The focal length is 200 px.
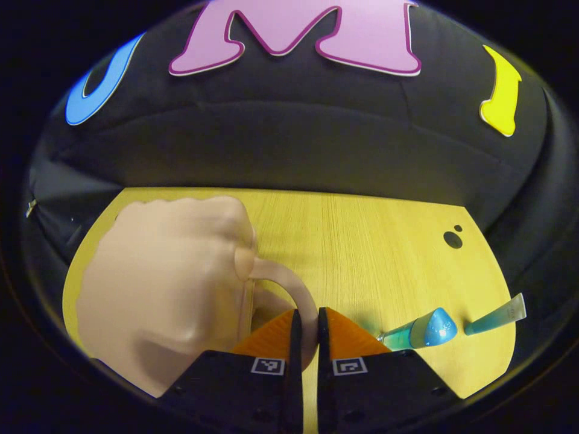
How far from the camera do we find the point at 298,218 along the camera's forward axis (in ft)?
1.253

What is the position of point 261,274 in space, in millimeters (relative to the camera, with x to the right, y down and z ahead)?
(-21, 48, 136)

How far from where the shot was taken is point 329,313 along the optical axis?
122mm

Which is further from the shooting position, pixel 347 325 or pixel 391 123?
pixel 391 123

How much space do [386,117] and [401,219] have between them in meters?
0.245

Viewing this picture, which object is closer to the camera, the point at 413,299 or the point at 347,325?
the point at 347,325

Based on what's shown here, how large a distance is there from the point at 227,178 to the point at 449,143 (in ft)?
1.513

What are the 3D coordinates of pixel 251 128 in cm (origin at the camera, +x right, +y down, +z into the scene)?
(-6.6, -16.3, 28.2)

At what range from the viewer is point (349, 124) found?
0.261 m

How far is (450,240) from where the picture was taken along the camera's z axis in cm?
31.4

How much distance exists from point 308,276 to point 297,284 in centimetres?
16.6

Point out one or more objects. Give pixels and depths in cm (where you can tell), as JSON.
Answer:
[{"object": "teal tube", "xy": [495, 318]}, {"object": "wooden table", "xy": [359, 241], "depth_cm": 33.4}, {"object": "small peach-coloured suitcase", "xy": [166, 283]}, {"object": "blue cap", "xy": [430, 331], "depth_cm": 9.3}]

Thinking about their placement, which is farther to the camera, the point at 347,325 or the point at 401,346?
the point at 401,346

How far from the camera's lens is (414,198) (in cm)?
39.0

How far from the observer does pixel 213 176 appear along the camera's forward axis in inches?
15.69

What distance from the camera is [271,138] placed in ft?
0.985

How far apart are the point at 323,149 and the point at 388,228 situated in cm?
21.8

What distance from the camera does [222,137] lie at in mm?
298
